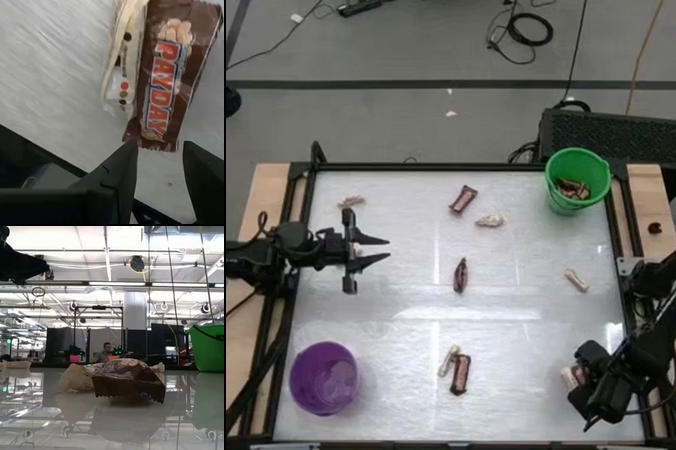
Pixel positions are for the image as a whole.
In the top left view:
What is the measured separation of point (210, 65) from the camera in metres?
0.12

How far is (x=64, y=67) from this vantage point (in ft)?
0.50

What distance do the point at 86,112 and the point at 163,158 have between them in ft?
0.24

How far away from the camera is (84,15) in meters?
0.13

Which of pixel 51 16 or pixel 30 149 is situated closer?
pixel 51 16

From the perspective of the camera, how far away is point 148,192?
0.19 m

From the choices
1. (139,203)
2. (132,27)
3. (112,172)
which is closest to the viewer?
(112,172)

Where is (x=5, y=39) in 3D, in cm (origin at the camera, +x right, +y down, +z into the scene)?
(-7.4, -5.1, 15.5)

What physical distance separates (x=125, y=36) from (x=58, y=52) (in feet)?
0.19

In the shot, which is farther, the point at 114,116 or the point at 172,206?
the point at 172,206

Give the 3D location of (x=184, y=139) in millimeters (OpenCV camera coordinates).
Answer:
(56, 21, 151)

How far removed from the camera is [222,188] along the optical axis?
0.197ft

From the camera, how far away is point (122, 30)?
0.362 ft

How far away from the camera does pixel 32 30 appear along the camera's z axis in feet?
0.48

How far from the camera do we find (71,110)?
0.553 ft

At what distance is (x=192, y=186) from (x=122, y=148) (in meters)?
0.04

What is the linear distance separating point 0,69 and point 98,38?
0.08m
